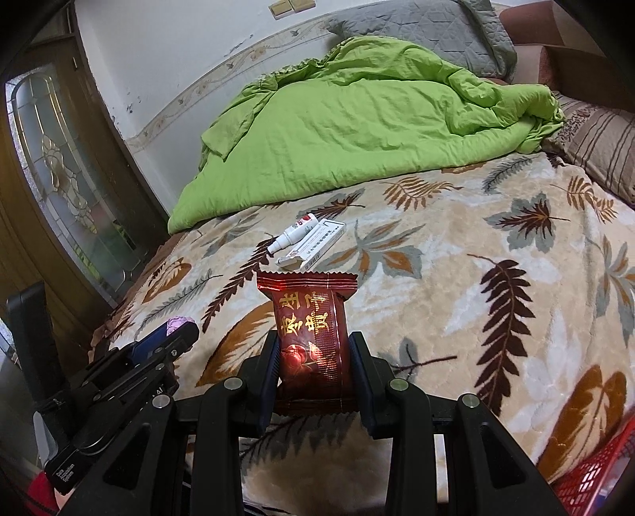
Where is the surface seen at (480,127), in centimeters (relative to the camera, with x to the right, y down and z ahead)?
(40.8, -35.9, 40.9)

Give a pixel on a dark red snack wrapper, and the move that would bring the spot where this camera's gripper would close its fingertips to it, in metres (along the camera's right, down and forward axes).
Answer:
(310,341), offset (-0.002, -0.008, -0.029)

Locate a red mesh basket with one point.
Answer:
(587,480)

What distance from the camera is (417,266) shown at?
268mm

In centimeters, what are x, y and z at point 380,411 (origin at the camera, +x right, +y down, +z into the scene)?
(2.0, 4.2, 6.4)

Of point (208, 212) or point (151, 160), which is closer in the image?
point (208, 212)

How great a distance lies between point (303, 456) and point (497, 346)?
18.4 cm

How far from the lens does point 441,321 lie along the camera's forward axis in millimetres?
199

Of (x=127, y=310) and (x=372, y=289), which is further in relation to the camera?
(x=127, y=310)

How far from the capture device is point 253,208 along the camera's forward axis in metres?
0.629

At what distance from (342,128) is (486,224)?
1.466 feet

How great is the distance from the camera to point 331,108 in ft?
1.850

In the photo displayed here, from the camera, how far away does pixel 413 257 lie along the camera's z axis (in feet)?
0.930

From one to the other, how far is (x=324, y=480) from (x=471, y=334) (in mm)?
172

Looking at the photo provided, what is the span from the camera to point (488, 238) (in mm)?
251

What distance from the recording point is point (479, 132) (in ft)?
1.329

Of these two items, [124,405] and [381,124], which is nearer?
[124,405]

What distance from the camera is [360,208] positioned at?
17.04 inches
